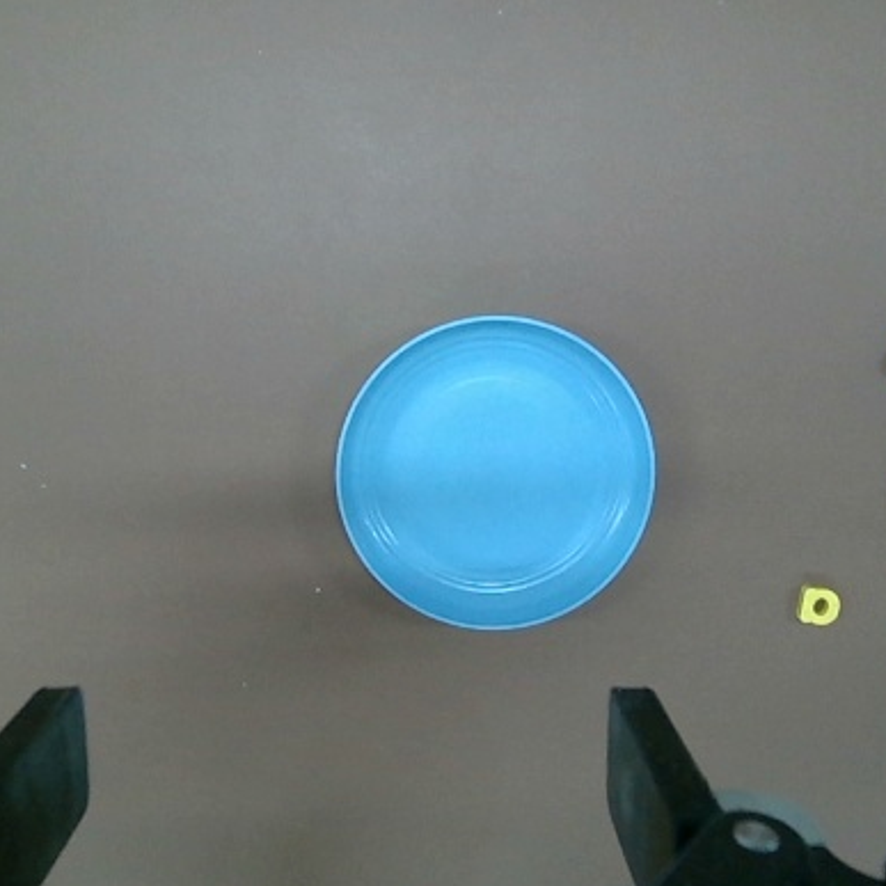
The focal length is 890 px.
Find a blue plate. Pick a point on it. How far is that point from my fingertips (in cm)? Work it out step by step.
Where the fingertips would meet: pixel (349, 707), depth ≈ 16.4 cm
Blue plate: pixel (497, 440), depth ≈ 56.4 cm
Forward = object depth − fingertip depth = 56.4 − 16.4 = 40.0 cm
Right of the fingertips ≈ 6.9 cm
Down from the fingertips ≈ -1.9 cm
Total distance = √(forward² + right² + down²) = √(40.0² + 6.9² + (-1.9)²) = 40.6 cm
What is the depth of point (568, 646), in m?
0.583
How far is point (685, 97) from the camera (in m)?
0.551
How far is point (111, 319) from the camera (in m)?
0.561
